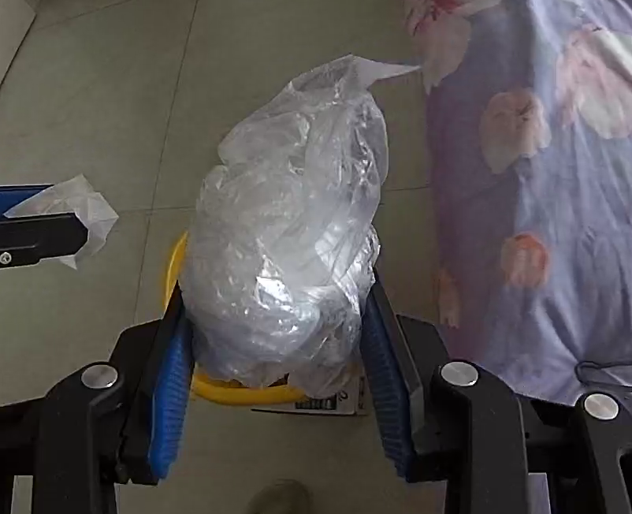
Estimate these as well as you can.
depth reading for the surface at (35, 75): 1335 mm
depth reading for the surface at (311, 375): 111 mm
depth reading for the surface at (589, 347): 334 mm
